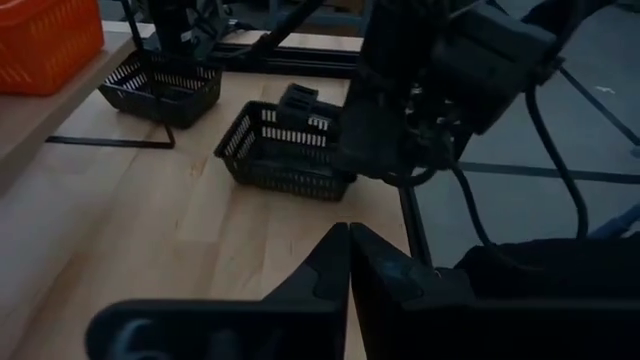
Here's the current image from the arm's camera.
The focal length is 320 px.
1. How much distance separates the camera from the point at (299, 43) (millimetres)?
684
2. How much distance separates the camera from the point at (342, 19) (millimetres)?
2140
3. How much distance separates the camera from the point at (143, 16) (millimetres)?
515
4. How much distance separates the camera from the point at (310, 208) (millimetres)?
378
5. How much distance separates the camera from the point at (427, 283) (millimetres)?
65
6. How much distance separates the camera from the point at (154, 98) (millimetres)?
431
